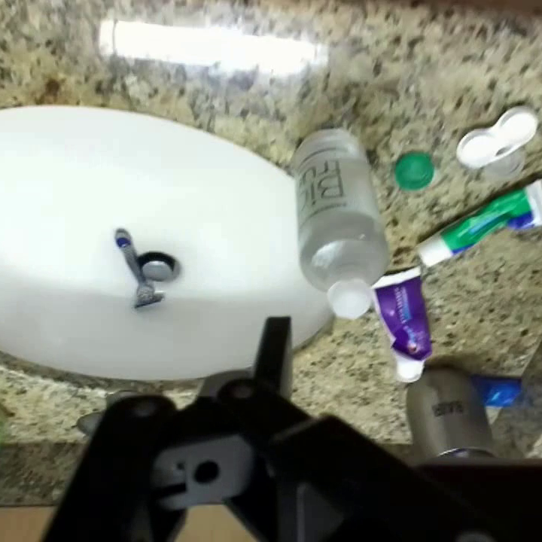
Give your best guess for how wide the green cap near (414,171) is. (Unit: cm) 3.4 centimetres
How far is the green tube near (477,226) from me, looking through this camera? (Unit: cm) 46.8 centimetres
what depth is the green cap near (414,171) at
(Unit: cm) 44.0 centimetres
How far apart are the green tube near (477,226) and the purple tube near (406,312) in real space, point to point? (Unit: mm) 109 millimetres
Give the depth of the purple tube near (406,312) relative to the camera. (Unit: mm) 524 millimetres
